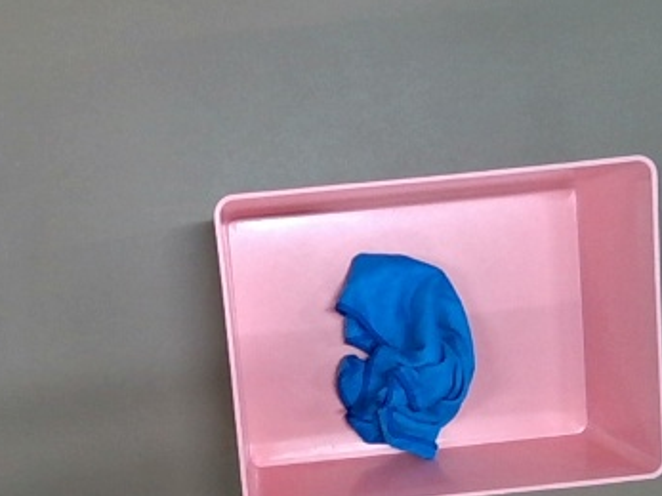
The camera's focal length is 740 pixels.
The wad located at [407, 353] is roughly 10.4 centimetres across.
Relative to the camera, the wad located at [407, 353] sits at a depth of 61.1 centimetres.
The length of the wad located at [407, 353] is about 16.6 centimetres.
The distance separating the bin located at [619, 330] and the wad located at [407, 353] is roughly 16.9 centimetres.
